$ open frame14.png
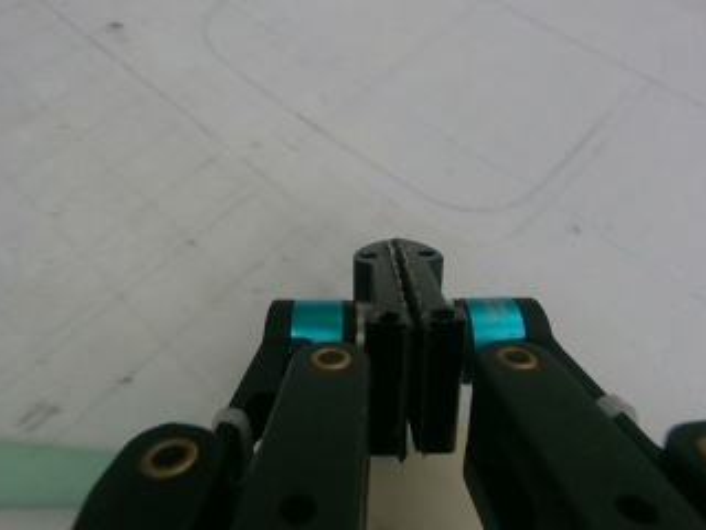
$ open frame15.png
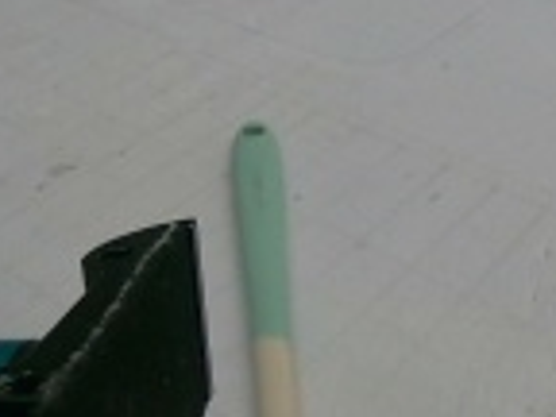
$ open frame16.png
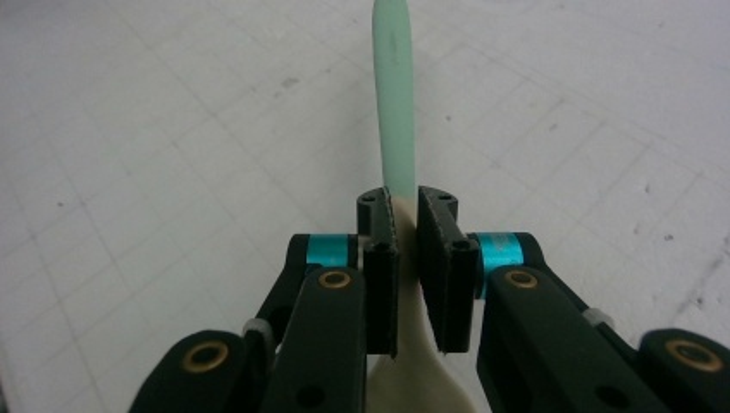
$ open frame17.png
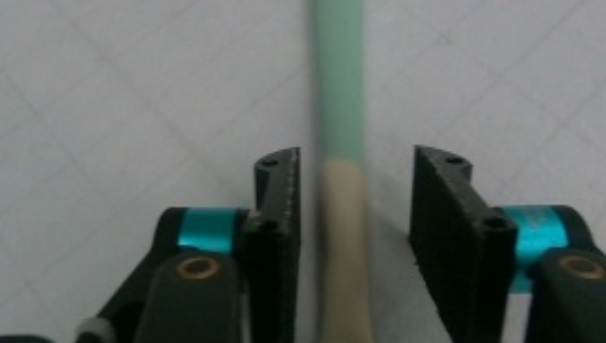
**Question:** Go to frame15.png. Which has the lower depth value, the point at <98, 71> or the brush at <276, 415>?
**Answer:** the brush at <276, 415>

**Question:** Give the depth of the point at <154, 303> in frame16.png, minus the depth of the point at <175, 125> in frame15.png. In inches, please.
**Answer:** -6.9 inches

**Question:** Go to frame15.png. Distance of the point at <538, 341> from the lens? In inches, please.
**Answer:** ~8.6 inches

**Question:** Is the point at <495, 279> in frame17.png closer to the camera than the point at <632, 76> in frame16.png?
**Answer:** yes

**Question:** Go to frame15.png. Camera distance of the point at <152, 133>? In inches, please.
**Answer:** ~12.4 inches

